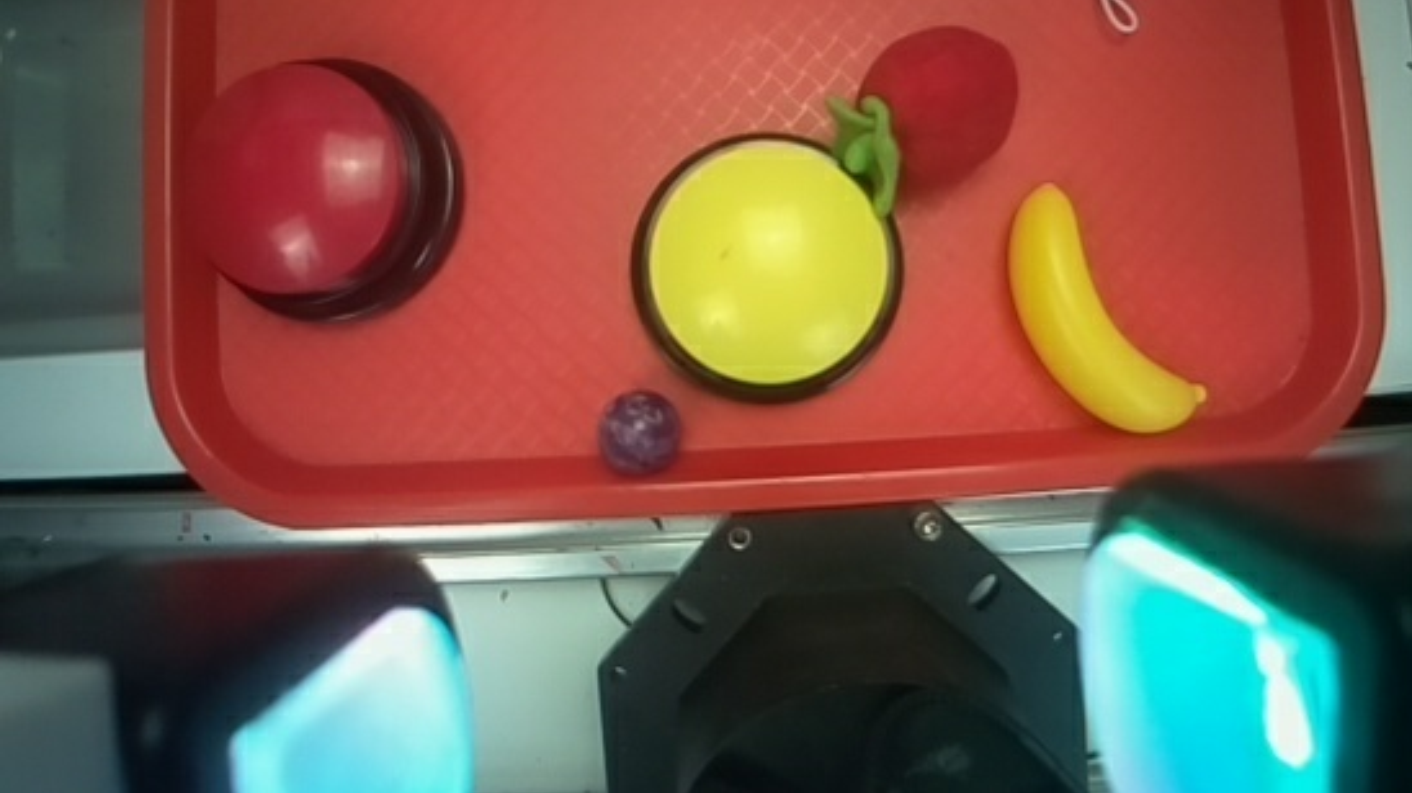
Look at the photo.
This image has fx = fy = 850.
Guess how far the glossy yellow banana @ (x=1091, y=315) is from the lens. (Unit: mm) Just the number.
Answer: 261
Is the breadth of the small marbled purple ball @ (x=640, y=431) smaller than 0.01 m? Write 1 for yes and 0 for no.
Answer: 0
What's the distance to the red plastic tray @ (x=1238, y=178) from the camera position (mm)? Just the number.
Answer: 293
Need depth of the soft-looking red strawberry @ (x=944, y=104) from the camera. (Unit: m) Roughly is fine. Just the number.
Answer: 0.25
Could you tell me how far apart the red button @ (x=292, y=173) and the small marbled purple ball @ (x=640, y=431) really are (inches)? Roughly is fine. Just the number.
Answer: 5
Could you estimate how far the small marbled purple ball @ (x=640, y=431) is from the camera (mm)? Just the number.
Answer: 262
